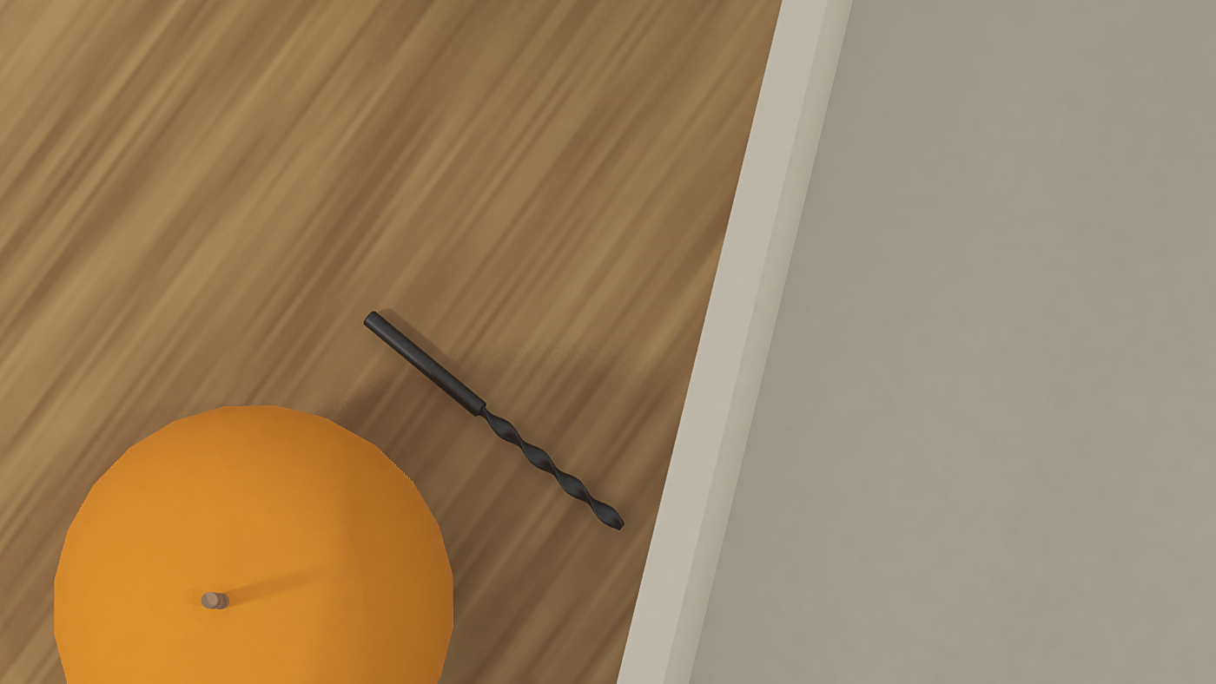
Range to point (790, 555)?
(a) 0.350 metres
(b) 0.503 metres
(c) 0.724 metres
(b)

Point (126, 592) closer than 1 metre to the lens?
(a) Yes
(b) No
(a)

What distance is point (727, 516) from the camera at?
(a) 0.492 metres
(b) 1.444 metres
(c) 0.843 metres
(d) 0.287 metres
(a)

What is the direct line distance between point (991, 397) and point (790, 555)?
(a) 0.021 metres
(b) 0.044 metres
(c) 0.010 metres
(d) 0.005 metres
(b)

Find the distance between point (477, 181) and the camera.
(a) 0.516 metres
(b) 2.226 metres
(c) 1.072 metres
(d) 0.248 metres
(a)

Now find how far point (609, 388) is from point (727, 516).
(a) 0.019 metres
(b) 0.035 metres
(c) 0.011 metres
(b)

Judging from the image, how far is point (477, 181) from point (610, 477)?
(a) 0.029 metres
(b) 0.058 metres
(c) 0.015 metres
(b)

